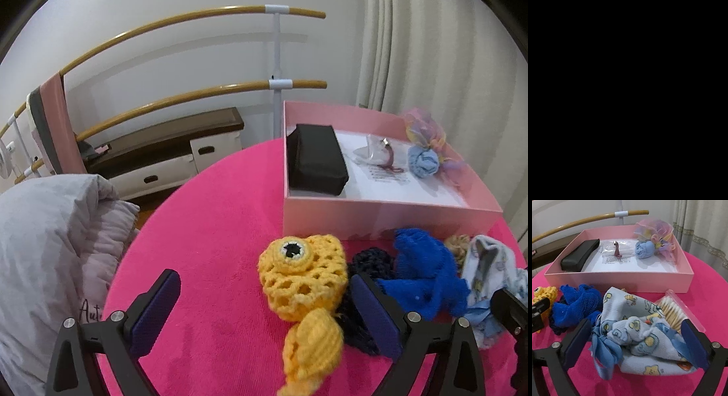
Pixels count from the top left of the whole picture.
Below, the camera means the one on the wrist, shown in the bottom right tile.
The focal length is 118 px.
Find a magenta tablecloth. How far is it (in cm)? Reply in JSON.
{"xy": [713, 299], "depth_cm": 19.4}
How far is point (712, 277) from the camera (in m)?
0.23
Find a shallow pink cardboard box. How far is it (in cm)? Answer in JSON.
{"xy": [617, 281], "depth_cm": 19.0}
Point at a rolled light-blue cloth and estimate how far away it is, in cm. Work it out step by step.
Pixel: (644, 251)
Edges: (634, 250), (655, 248)
Span in pixels = sqrt((655 - 634)^2 + (250 - 248)^2) = 21 px
True span: about 4.8 cm
Depth = focal length * true span / span in pixels = 118 * 4.8 / 21 = 27.0 cm
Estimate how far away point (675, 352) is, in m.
0.10
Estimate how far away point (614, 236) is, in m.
0.36
